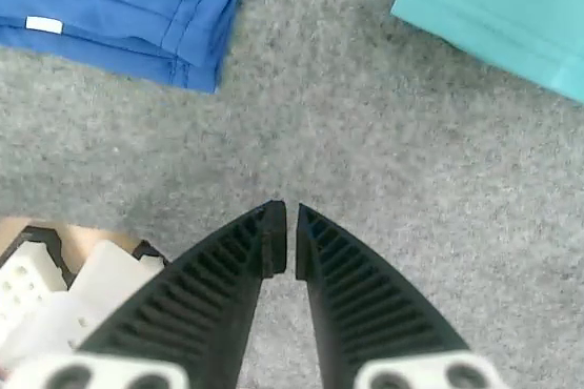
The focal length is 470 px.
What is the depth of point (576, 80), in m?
0.21
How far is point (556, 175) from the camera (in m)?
0.26
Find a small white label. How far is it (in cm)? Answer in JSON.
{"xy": [43, 24], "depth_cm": 20.3}
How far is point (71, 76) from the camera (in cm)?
21.3
